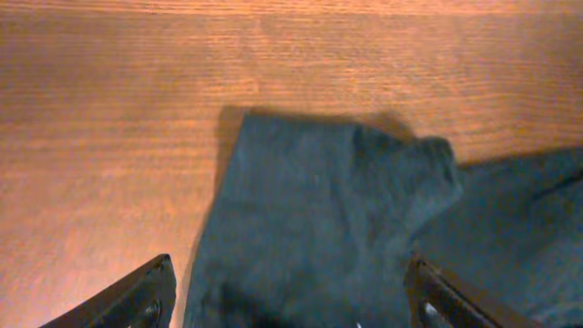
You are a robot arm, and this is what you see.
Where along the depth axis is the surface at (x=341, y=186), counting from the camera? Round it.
21 cm.
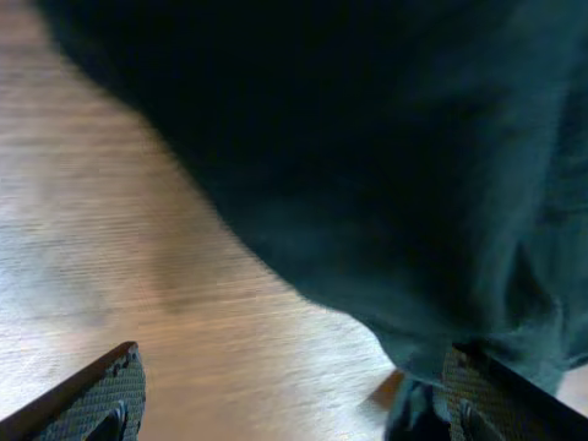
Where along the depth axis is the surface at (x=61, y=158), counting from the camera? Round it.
8 cm.
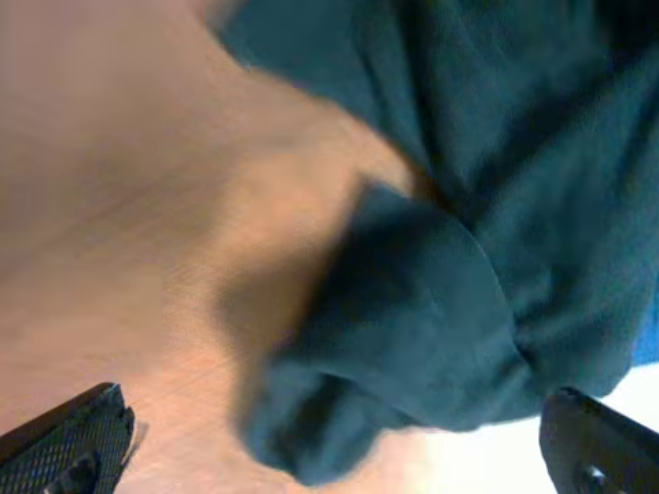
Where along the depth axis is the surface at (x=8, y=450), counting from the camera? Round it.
6 cm.
